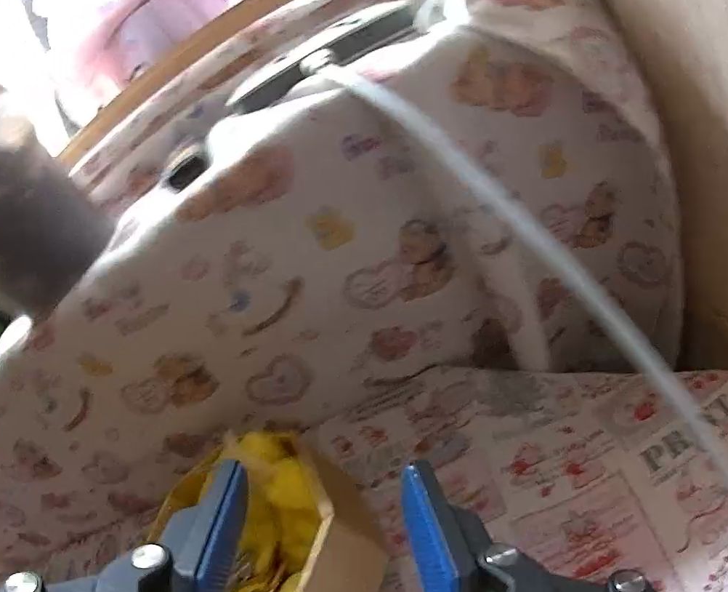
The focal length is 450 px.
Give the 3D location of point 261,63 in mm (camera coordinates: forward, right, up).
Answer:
(236, -57, 141)

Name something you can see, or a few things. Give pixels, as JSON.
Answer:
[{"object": "white cable", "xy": [578, 281]}]

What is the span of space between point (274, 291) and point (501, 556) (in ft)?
0.466

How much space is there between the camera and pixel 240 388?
0.726ft

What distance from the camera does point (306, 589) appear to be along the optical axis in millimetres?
120

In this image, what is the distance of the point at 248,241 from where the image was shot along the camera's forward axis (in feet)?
0.570

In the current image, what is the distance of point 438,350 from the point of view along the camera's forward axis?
0.234 metres

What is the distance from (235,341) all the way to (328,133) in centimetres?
10.3

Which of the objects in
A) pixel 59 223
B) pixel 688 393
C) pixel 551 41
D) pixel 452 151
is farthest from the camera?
pixel 59 223

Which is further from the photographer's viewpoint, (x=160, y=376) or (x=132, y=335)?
(x=160, y=376)

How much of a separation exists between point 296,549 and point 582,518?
0.398ft

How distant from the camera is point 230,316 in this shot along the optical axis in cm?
18.8

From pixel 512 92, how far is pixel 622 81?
47mm

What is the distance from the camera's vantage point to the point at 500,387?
21.2cm

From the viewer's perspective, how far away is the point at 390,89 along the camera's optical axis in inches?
5.86

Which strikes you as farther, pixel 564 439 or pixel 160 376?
pixel 160 376

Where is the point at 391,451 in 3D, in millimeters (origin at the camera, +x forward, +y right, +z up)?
(210, 14, -76)

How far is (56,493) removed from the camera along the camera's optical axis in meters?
0.233
